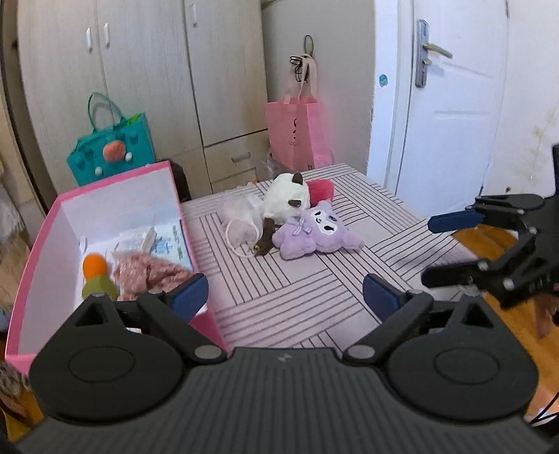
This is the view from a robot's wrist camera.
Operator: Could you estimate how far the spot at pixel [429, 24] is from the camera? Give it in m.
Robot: 0.540m
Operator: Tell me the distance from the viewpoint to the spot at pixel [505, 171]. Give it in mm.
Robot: 1039mm
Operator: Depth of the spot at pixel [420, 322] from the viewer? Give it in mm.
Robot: 79mm
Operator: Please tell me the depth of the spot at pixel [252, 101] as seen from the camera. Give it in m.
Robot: 1.131m
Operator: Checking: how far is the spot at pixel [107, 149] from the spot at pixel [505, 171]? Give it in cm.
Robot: 183.2cm
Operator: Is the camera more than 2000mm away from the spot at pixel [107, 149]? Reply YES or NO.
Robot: NO
